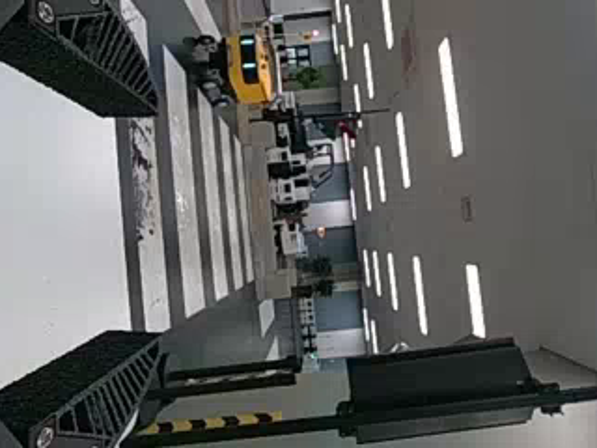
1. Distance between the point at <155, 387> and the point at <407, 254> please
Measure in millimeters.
5545 millimeters or so.
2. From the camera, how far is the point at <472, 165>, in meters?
About 3.952 meters.
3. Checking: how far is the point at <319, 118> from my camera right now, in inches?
Roughly 267.2 inches.
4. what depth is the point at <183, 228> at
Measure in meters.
Approximately 3.432 meters.
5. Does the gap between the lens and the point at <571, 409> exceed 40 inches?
yes
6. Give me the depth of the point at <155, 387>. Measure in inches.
It's 97.4 inches away.
